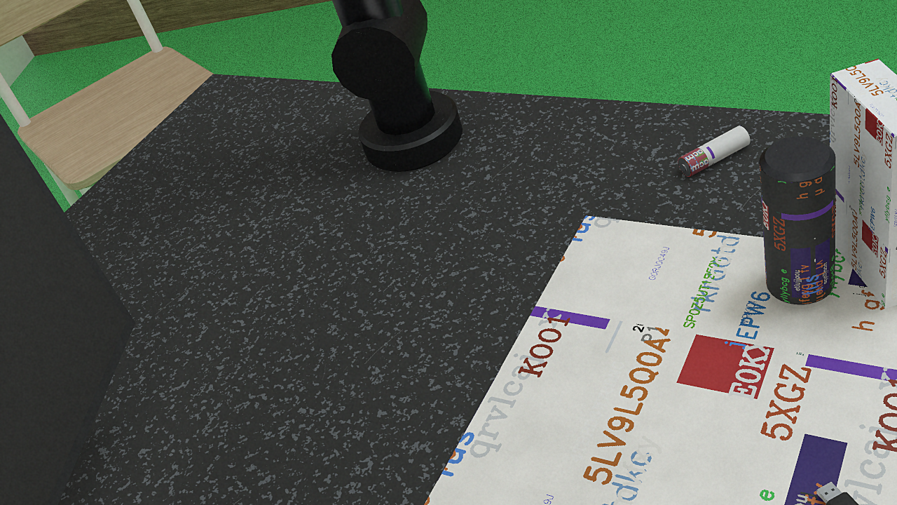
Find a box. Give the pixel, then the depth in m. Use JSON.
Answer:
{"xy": [866, 173], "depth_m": 0.719}

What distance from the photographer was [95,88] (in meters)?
2.465

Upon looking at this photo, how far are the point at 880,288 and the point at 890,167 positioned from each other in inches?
4.82

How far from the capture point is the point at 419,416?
80.0cm

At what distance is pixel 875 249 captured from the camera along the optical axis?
29.32 inches

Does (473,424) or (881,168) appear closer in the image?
(881,168)

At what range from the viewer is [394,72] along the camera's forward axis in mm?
992

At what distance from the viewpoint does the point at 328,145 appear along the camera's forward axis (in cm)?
114.8

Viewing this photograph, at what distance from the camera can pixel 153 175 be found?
119.6 cm

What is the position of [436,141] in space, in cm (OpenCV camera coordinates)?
(-1.3, -11.9, 105.0)

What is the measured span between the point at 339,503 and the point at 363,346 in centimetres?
16.5

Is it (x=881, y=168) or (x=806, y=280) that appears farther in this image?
(x=806, y=280)

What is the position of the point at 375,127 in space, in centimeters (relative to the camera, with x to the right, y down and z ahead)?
(-8.0, -13.9, 108.5)

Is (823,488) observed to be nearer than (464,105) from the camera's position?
Yes

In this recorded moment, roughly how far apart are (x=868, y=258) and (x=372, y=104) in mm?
528

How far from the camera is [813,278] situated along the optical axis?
30.04 inches

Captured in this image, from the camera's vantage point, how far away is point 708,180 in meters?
0.931

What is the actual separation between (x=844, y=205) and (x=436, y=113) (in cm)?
45.7
